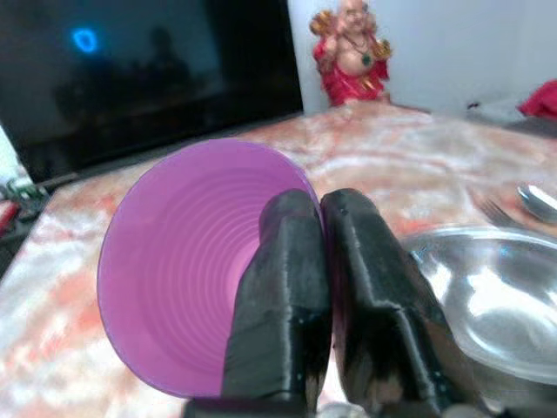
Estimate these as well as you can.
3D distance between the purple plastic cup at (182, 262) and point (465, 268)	23.9 cm
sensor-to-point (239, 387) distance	6.1 cm
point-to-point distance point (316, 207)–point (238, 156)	4.6 cm
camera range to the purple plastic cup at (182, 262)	13.4 cm
